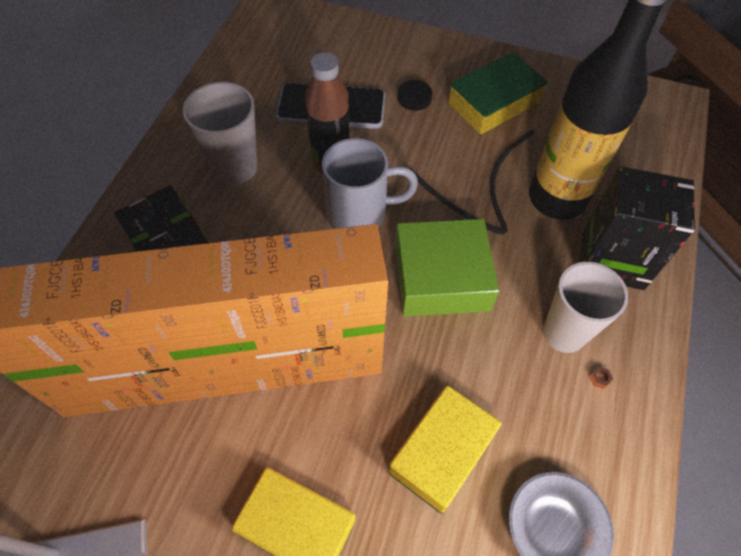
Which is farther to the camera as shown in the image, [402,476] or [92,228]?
[92,228]

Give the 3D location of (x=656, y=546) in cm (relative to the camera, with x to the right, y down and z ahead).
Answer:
(26.9, 25.2, 56.9)

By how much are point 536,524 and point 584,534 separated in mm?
44

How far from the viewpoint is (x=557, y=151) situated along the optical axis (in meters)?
0.68

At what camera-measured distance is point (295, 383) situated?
63.8 cm

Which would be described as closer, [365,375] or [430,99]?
[365,375]

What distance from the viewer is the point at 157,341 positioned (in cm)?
50.9

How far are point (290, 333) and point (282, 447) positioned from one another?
5.78 inches

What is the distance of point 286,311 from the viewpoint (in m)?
0.50

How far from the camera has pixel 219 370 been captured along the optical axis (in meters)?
0.58

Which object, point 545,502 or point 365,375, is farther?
point 365,375

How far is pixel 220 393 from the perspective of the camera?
63.2 cm

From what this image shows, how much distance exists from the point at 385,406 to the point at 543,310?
0.21m

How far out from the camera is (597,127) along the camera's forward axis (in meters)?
0.62

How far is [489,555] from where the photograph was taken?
1.850 feet

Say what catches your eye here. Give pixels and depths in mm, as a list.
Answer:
- sponge [496,92]: 815 mm
- nut [605,373]: 649 mm

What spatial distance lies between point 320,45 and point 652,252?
564 millimetres

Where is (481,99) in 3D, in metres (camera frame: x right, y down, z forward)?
(0.148, -0.238, 0.807)
